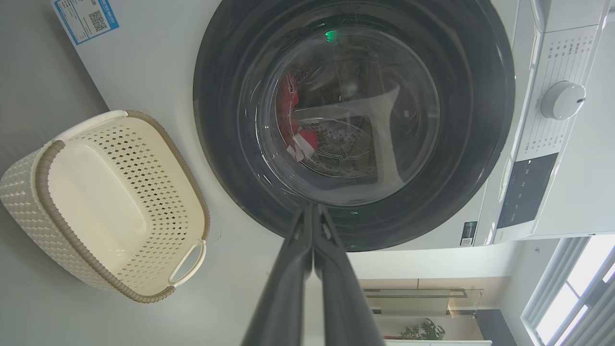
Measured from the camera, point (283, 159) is 42.6 centimetres away.
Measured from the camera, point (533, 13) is 26.1 centimetres away.
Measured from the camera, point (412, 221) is 40.1 centimetres away.
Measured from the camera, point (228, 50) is 30.4 centimetres away.
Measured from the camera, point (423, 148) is 38.3 centimetres away.
